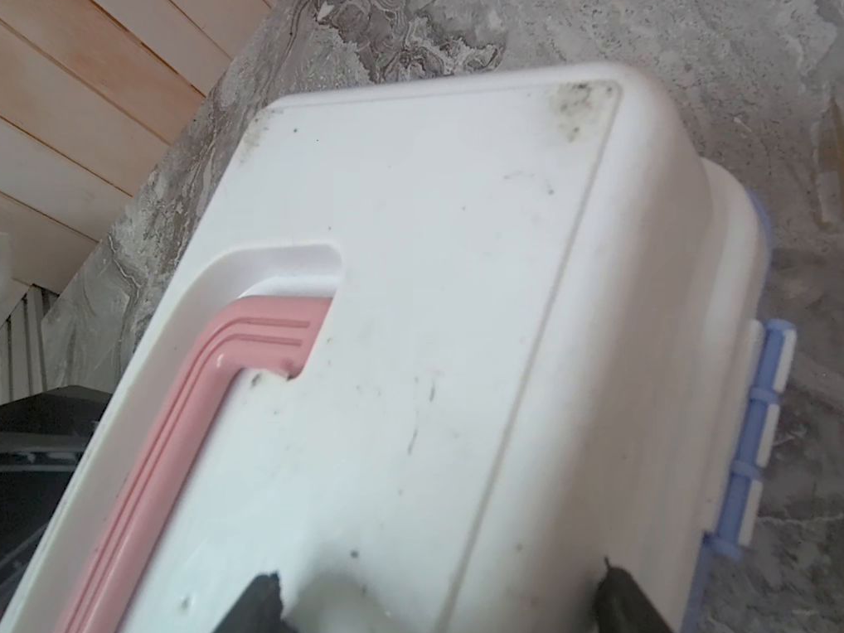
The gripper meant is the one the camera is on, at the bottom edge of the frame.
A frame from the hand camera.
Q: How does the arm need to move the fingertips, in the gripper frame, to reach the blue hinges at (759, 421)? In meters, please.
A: Right by 0.070 m, up by 0.013 m and forward by 0.029 m
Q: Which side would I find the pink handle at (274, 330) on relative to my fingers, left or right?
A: Left
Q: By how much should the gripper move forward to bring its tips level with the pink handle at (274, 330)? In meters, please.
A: 0.052 m
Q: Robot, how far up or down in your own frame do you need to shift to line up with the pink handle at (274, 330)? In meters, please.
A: Up by 0.021 m
